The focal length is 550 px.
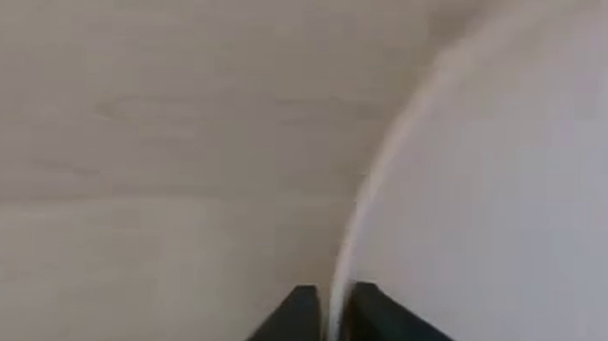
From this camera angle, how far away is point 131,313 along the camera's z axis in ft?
0.364

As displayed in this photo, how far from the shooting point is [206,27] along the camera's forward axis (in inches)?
4.98

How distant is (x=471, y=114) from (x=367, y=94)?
0.022 meters

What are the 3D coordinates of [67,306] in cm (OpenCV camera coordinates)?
(-5.0, 2.9, 11.1)

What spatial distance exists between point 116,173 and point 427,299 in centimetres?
7.1

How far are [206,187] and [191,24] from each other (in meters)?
0.038

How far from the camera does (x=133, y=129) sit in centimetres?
12.1

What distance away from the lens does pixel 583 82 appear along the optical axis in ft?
0.398

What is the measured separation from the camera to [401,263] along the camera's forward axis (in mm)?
113

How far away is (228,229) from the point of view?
4.55 inches

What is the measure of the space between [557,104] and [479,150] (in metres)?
0.020

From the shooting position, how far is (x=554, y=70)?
12.2 centimetres

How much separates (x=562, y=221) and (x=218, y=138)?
75 mm

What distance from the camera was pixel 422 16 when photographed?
0.419 feet

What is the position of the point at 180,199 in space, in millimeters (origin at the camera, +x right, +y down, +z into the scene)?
(-27, 6, 117)

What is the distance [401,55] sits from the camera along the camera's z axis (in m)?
0.125

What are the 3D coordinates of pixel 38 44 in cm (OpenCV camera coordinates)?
(-6.1, -2.9, 12.5)

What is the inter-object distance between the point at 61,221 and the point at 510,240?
95 millimetres
